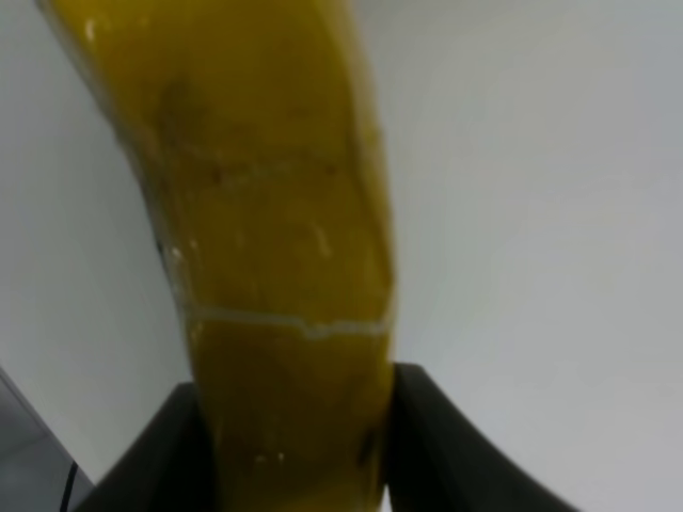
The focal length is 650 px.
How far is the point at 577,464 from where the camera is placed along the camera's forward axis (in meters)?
0.294

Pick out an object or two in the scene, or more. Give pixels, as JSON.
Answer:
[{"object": "banana", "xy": [279, 245]}]

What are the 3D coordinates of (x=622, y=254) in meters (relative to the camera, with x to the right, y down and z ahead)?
(0.107, -0.006, 0.257)

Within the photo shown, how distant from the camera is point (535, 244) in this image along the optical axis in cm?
25.6

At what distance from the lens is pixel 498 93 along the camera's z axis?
240 mm

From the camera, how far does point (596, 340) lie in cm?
27.4

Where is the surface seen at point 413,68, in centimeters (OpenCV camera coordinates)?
(2.4, -7.3, 23.7)

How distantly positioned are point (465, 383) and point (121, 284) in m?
0.152

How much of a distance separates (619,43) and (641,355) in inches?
4.98

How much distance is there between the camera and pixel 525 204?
0.819ft

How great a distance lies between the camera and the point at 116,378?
0.290 m

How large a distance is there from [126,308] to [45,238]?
43 mm

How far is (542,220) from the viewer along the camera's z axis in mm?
252

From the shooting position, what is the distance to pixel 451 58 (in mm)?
237

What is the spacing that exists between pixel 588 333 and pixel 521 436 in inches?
2.18
